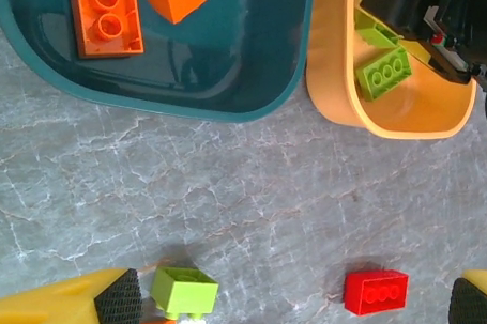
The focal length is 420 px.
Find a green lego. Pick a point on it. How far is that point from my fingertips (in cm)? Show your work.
Where the fingertips would meet: at (295, 289), depth ~ 9.4 cm
Green lego: at (185, 291), depth ~ 25.9 cm
Ahead = object depth - fingertip depth = 25.9 - 9.4 = 16.5 cm
Right of the fingertips ~ -6.6 cm
Down from the fingertips ~ 6.3 cm
Straight-line distance = sqrt(ahead**2 + right**2 + down**2) = sqrt(16.5**2 + (-6.6)**2 + 6.3**2) = 18.9 cm
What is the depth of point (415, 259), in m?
0.445
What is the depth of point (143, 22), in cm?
26.6
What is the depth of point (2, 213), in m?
0.227
